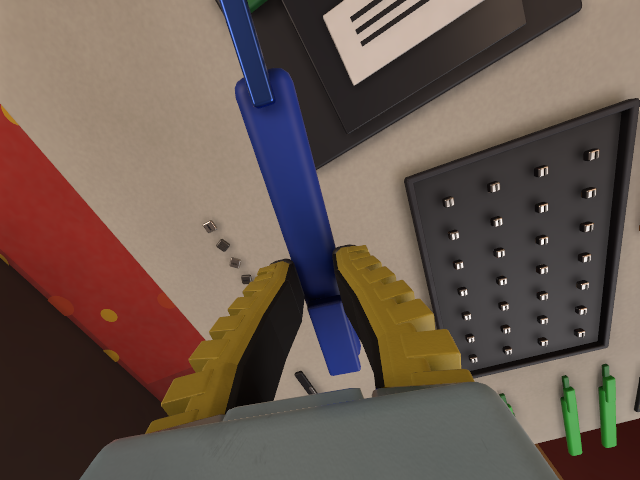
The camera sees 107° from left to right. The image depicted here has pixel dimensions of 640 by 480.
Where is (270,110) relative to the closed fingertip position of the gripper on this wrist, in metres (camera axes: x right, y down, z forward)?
(-0.021, -0.080, -0.031)

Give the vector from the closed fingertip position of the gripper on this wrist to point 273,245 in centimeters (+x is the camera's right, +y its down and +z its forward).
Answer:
(-5.9, -1.5, 16.9)

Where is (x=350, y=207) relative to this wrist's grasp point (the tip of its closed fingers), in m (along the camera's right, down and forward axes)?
(0.038, -0.061, 0.150)

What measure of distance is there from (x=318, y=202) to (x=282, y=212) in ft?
0.065

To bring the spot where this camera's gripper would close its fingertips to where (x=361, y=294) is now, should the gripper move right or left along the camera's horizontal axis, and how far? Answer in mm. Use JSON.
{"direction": "right", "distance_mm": 17}

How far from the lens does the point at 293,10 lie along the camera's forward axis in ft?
0.685

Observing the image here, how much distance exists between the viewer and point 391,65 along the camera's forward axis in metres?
0.224

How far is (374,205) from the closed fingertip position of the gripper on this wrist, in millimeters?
175

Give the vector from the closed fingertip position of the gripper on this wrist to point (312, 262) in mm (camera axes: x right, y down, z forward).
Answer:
(-3, -9, -2)

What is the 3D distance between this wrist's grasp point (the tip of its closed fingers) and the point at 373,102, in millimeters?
192

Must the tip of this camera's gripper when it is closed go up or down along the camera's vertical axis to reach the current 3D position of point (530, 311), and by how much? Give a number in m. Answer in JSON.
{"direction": "down", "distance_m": 0.080}

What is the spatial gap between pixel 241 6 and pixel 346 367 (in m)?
0.191

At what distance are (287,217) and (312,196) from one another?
0.68 inches

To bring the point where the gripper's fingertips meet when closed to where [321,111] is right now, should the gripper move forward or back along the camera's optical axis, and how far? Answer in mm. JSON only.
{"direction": "forward", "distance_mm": 104}

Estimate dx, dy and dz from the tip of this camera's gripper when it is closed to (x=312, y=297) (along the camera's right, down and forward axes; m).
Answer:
(-0.003, 0.013, 0.008)

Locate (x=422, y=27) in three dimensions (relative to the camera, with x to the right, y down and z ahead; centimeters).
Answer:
(9.0, -18.7, 21.0)

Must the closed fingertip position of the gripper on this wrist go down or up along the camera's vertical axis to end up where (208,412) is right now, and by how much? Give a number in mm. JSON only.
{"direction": "down", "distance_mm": 23}

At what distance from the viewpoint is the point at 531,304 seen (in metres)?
0.336

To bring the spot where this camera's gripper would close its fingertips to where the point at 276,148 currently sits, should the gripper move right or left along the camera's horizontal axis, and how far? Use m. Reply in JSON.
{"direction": "left", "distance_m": 0.019}

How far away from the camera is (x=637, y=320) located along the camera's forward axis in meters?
0.352
